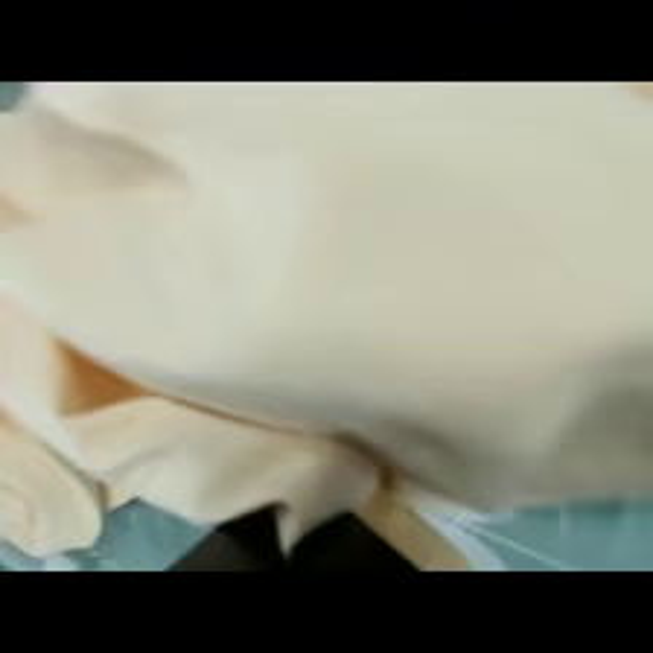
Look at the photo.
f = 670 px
The surface at (360, 540) is at a depth of 14.5 centimeters.
The surface at (234, 546) is at a depth of 14.2 centimeters.
The surface at (325, 543) is at a depth of 14.4 centimeters.
The surface at (360, 552) is at a depth of 13.9 centimeters.
From the surface at (360, 540) to the surface at (360, 552) it is 0.6 centimeters.
